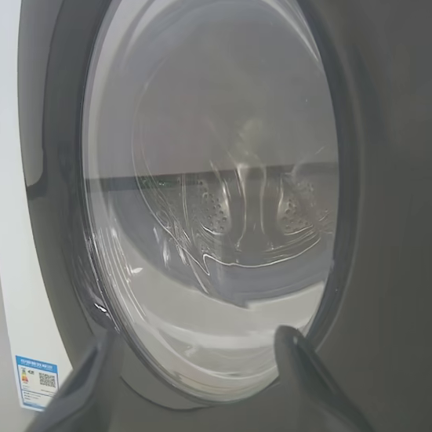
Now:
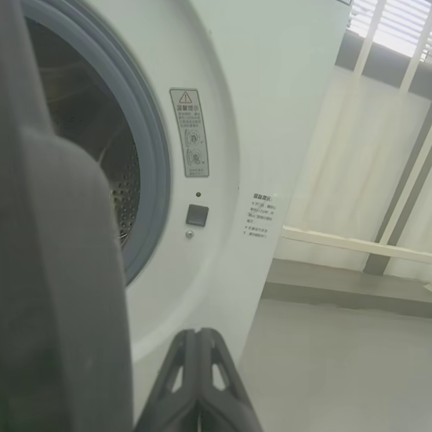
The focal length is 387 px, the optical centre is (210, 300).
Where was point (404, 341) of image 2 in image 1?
out of view
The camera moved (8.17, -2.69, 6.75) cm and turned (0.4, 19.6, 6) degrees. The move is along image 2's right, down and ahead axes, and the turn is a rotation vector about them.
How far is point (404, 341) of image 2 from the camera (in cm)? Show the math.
In image 1: out of view, so can't triangulate
Depth ~ 137.3 cm
